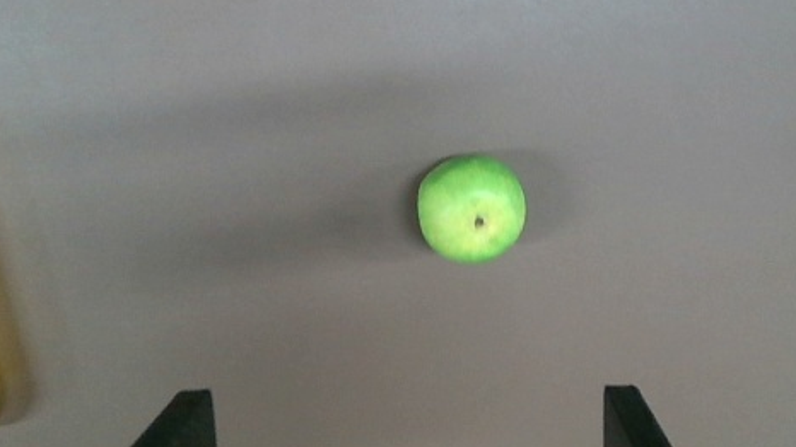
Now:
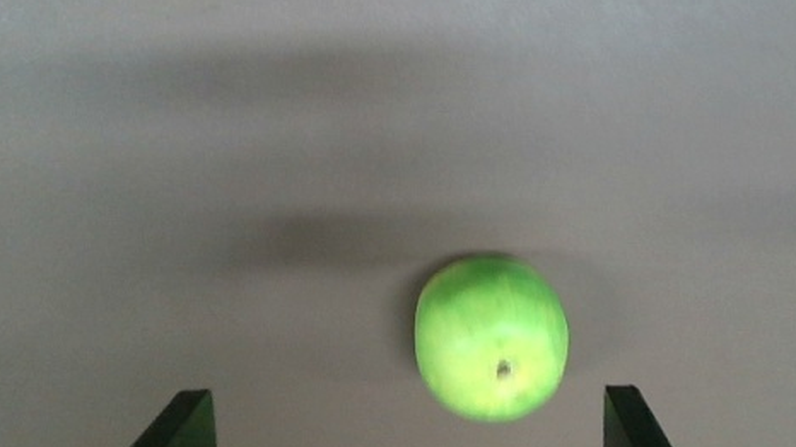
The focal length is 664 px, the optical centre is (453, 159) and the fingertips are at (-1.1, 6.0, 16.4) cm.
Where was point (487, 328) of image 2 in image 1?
[464, 194]
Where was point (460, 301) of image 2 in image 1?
[445, 177]
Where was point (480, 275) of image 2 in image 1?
[459, 162]
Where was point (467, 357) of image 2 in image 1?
[453, 215]
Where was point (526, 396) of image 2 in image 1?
[497, 239]
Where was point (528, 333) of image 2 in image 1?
[493, 195]
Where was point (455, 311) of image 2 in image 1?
[442, 185]
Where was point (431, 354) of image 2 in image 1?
[428, 217]
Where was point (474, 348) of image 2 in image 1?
[457, 208]
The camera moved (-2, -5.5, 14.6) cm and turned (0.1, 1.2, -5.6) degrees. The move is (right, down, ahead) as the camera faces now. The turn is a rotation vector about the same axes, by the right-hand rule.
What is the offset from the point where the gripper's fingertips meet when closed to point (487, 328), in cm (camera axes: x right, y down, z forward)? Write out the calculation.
Same point in image 1: (464, 194)
Lens distortion: small
Corrected for the turn = (464, 194) rotated by (-0.1, -1.2, 5.6) degrees = (447, 195)
Parallax in y = 195 − 328 = -133 px
Pixels from centre = 195 − 159 = 36 px
Depth = (focal length × move down − pixels from centre × move ahead) ÷ parallax = (664 × (-5.5) − 36 × 14.6) ÷ (-133) = (-3652 − 525.6) ÷ (-133) = -4177.6 ÷ (-133) = 31.4 cm
Right of the camera = (x − centre x) × depth ÷ focal length = (487 − 453) × 31.4 ÷ 664 = 1.6 cm
Down from the camera = (y − centre y) × depth ÷ focal length = (328 − 159) × 31.4 ÷ 664 = 8.0 cm
Offset = (right, down, depth) − fingertips = (1.6, 8.0, 31.4) − (-1.1, 6.0, 16.4) = (2.7, 2.0, 15.0) cm
Between the fingers? no
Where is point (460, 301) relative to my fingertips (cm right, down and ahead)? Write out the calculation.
Same point in image 1: (445, 177)
Lens distortion: small
Corrected for the turn = (445, 177) rotated by (-0.1, -1.2, 5.6) degrees = (429, 177)
Parallax in y = 177 − 301 = -124 px
Pixels from centre = 177 − 159 = 18 px
Depth = (focal length × move down − pixels from centre × move ahead) ÷ parallax = (664 × (-5.5) − 18 × 14.6) ÷ (-124) = (-3652 − 262.8) ÷ (-124) = -3914.8 ÷ (-124) = 31.6 cm
Right of the camera = (x − centre x) × depth ÷ focal length = (460 − 453) × 31.6 ÷ 664 = 0.3 cm
Down from the camera = (y − centre y) × depth ÷ focal length = (301 − 159) × 31.6 ÷ 664 = 6.8 cm
Offset = (right, down, depth) − fingertips = (0.3, 6.8, 31.6) − (-1.1, 6.0, 16.4) = (1.4, 0.8, 15.2) cm
Between the fingers? no
